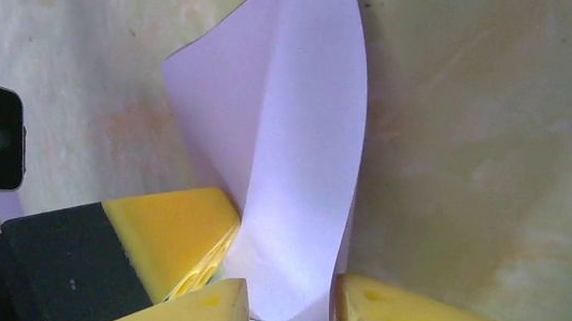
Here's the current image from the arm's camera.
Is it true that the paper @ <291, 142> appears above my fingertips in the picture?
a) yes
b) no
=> a)
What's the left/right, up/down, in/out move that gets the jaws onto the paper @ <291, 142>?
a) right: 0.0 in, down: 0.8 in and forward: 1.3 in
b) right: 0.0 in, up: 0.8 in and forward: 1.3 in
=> b)
